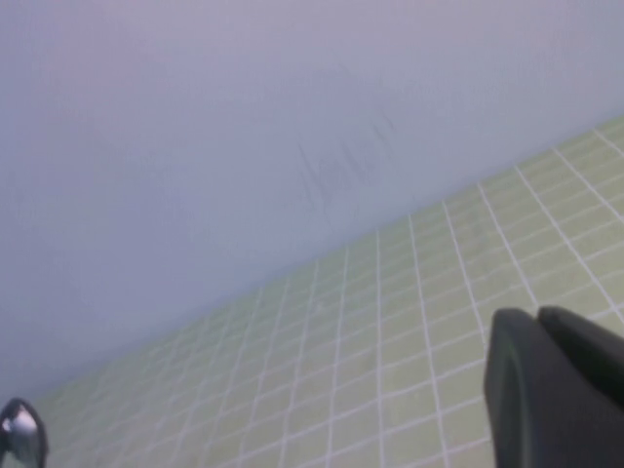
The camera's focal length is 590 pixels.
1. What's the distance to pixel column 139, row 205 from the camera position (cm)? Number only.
78.8
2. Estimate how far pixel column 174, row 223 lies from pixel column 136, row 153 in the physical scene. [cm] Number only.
10.5
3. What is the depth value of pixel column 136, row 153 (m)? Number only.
0.752
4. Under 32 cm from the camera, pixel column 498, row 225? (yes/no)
no
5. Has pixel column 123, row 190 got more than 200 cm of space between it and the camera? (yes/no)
no
